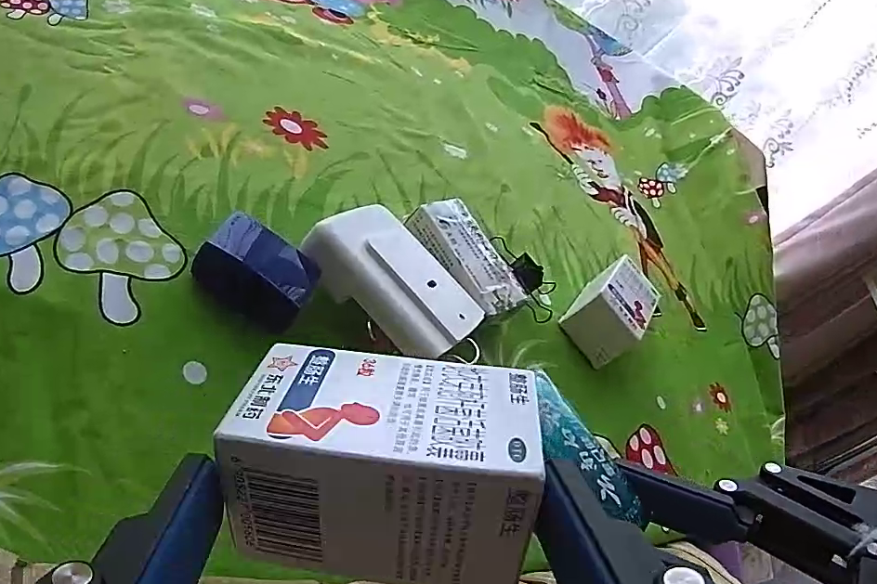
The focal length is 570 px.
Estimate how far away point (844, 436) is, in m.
1.317
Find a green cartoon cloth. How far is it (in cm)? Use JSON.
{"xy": [15, 136], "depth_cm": 22.9}
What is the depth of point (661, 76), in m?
0.616
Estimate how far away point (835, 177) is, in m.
0.904
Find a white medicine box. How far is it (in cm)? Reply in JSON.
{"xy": [386, 470], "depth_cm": 10.6}
